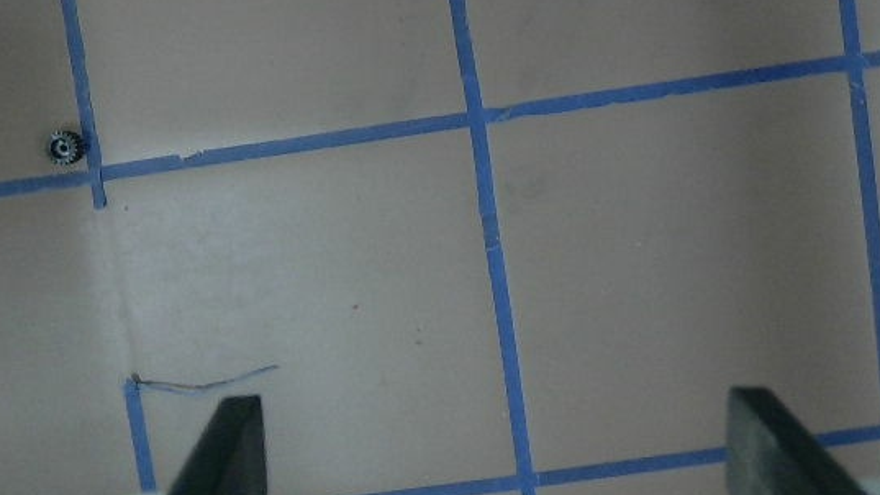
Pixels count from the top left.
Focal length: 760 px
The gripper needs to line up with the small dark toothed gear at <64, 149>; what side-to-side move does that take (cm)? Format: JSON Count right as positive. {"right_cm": -24.9}
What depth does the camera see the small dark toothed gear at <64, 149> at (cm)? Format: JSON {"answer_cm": 48.6}
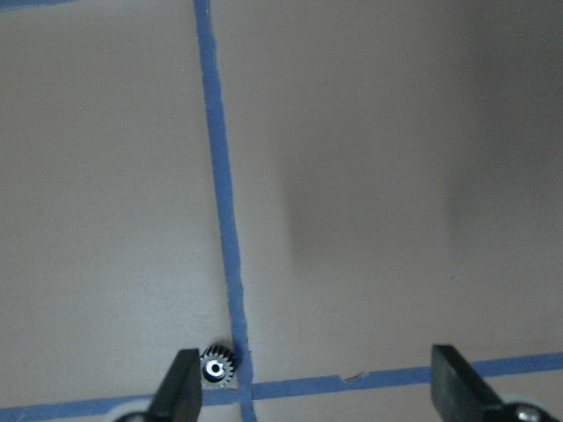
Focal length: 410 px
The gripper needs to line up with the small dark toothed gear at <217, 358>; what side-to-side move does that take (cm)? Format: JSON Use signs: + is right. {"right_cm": -4.9}
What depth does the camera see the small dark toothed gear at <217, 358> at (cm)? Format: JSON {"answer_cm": 23.4}
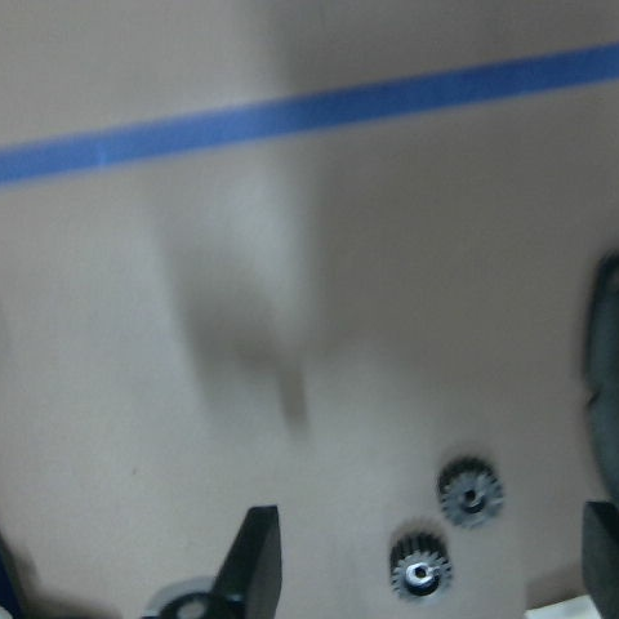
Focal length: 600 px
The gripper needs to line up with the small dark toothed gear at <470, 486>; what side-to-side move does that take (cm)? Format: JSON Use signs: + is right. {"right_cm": 1.7}
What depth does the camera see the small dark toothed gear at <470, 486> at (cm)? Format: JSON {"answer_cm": 20.1}
